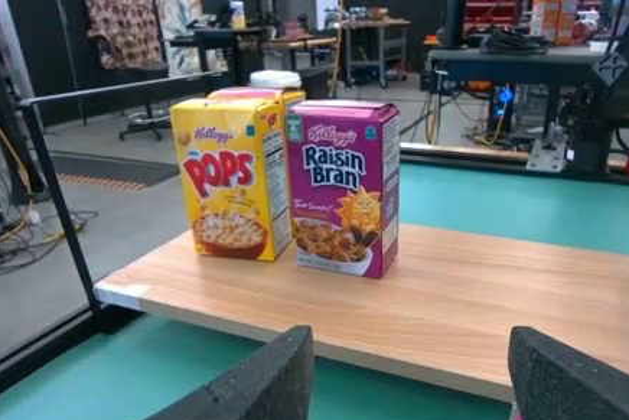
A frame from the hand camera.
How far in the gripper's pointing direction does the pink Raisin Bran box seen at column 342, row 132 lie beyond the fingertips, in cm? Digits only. 22.7
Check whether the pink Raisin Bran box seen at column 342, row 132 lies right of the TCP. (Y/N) N
